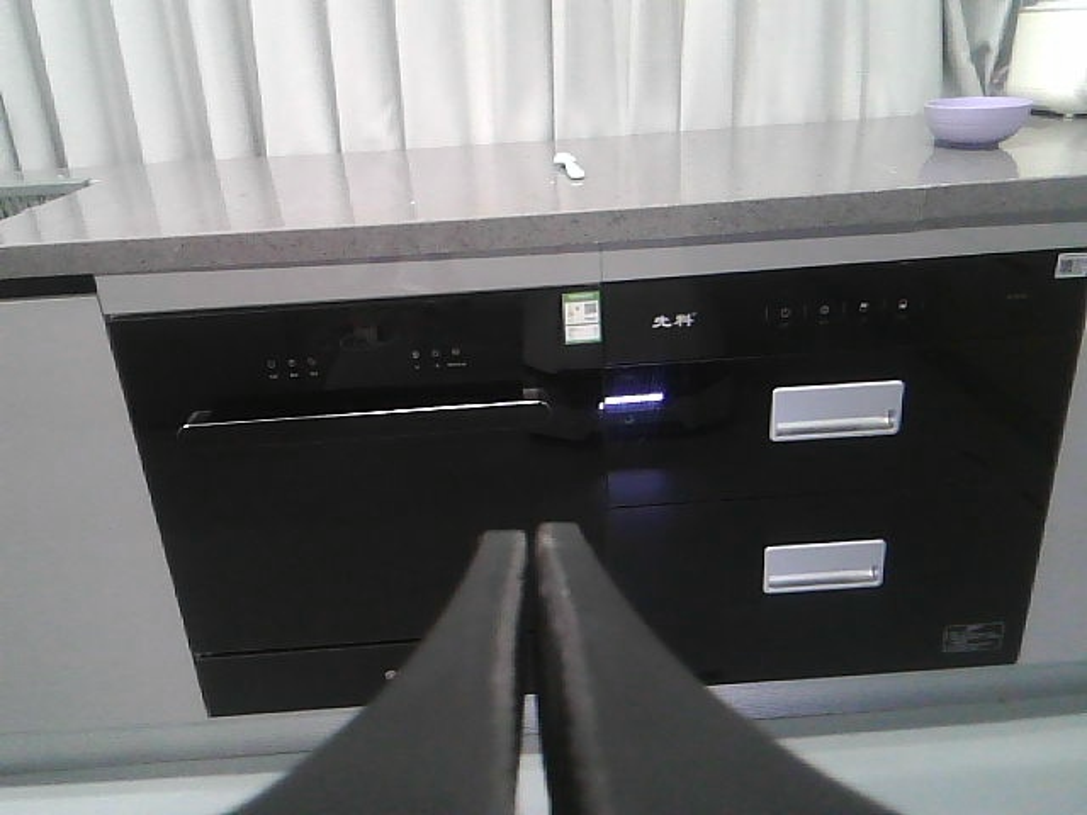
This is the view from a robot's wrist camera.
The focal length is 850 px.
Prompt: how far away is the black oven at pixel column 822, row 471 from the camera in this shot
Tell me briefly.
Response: Looks like 112 cm.

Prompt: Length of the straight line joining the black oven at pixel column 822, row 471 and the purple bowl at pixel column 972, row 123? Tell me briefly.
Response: Roughly 50 cm in a straight line.

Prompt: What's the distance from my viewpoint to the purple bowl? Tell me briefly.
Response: Depth: 113 cm.

